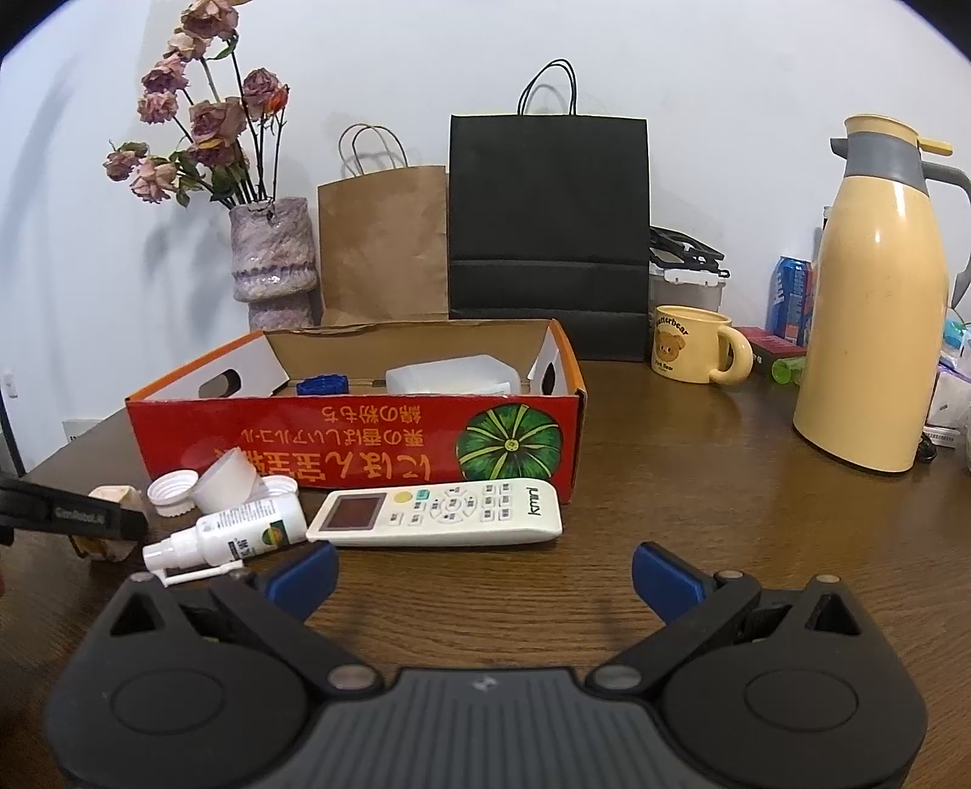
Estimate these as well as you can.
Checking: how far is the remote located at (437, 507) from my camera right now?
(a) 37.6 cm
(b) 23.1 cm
b
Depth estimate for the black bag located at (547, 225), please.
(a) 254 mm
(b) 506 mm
b
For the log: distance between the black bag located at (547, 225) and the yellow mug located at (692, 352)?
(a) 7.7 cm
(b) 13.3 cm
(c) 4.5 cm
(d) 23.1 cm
d
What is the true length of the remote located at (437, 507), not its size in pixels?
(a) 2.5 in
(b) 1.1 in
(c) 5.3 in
c
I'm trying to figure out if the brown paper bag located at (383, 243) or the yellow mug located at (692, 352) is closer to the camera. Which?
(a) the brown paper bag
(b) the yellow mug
b
